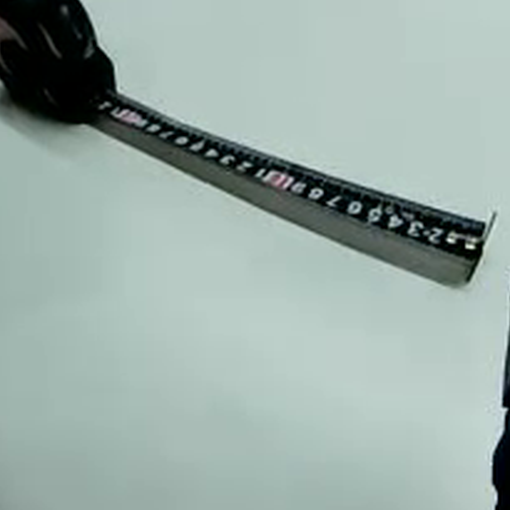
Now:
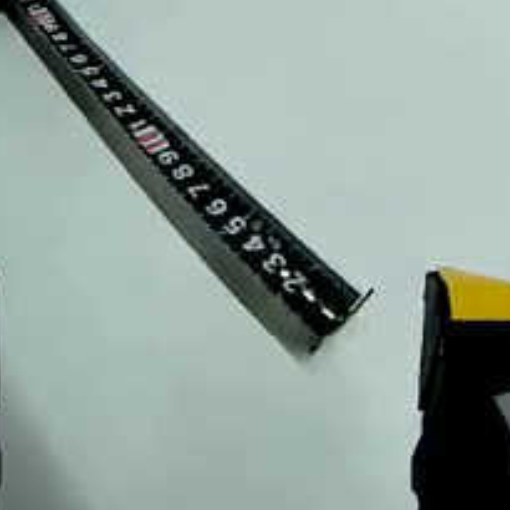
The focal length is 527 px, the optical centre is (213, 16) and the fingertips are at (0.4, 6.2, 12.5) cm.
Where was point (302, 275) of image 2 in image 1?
[439, 228]
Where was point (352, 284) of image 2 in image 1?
[476, 219]
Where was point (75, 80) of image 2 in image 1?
[191, 156]
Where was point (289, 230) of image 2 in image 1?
[415, 203]
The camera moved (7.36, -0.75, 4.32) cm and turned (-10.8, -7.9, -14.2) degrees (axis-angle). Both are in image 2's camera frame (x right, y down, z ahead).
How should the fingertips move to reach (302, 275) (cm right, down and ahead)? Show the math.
In image 1: (439, 228)
Lens distortion: too large to triangulate
Depth ≈ 15.7 cm
Right of the camera ≈ 2.9 cm
Down from the camera ≈ 8.5 cm
Offset = (right, down, depth) − fingertips = (2.9, 8.5, 15.7) − (0.4, 6.2, 12.5) = (2.5, 2.3, 3.2) cm
Between the fingers? no
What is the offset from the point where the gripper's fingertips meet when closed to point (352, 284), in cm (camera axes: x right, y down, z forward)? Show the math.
In image 1: (476, 219)
Lens distortion: too large to triangulate
Depth ≈ 15.3 cm
Right of the camera ≈ 4.6 cm
Down from the camera ≈ 8.8 cm
Offset = (right, down, depth) − fingertips = (4.6, 8.8, 15.3) − (0.4, 6.2, 12.5) = (4.2, 2.6, 2.8) cm
Between the fingers? no
